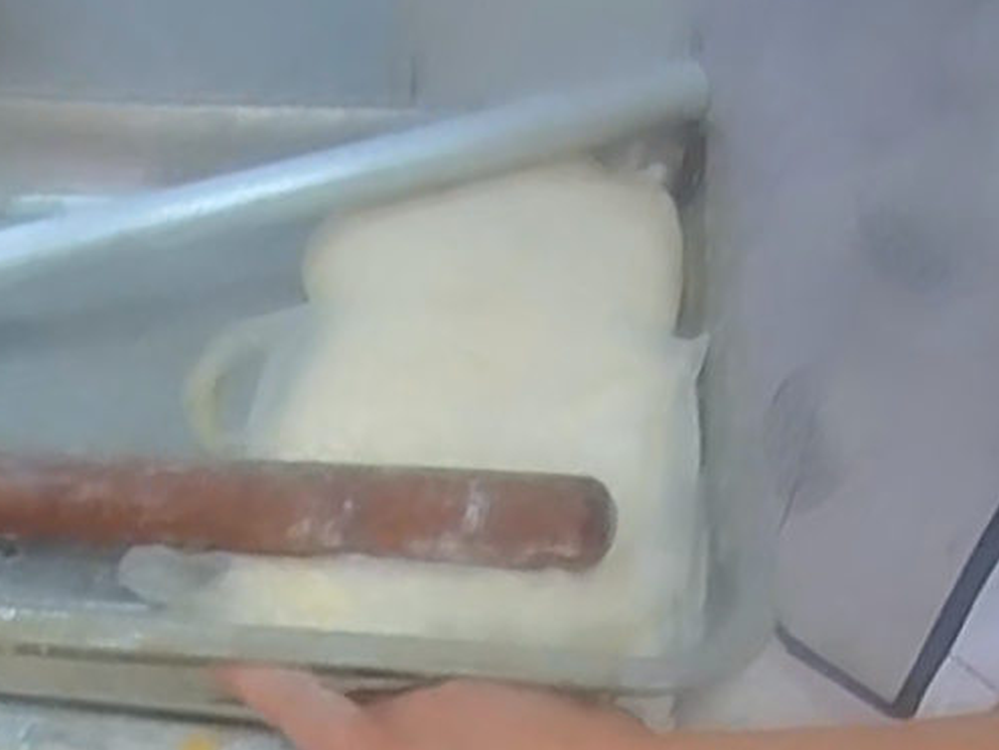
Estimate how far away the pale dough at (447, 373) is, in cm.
54.3
